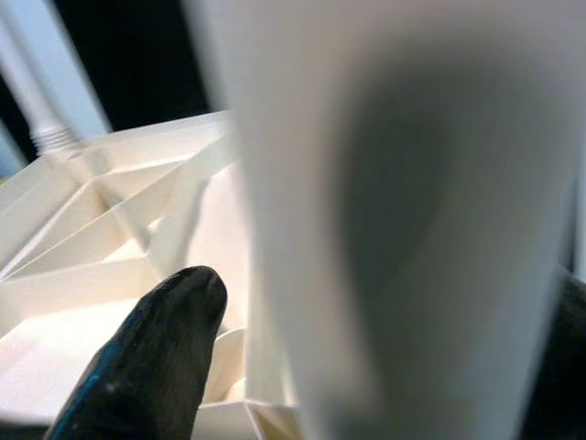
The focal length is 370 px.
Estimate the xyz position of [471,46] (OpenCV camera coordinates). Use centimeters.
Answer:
(3.7, -3.5, 7.6)

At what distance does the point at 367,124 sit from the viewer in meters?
0.10

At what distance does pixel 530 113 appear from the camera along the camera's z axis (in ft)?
0.25

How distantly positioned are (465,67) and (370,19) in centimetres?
2.6

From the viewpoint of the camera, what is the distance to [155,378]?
2.53 inches

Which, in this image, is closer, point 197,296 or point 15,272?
point 197,296

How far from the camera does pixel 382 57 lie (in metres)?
0.08

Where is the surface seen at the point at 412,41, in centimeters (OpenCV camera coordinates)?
(2.5, -3.7, 7.8)

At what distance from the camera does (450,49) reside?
0.07m

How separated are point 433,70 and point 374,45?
0.02m

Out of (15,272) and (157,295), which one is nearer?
(157,295)

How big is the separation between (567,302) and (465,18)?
0.06 meters

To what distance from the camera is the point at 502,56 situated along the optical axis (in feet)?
0.32

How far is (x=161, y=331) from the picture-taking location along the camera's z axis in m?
0.07

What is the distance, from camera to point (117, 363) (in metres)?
0.06

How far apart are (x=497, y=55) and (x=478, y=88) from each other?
1.07 inches

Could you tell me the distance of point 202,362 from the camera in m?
0.09

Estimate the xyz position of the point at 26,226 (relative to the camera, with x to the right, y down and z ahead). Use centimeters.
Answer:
(-22.0, 0.9, 30.5)
